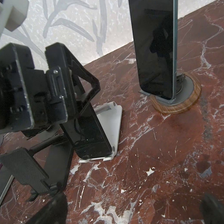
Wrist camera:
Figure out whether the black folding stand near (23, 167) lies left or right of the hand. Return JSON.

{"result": "left"}

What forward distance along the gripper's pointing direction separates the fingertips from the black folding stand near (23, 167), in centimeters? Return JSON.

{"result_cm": 12.5}

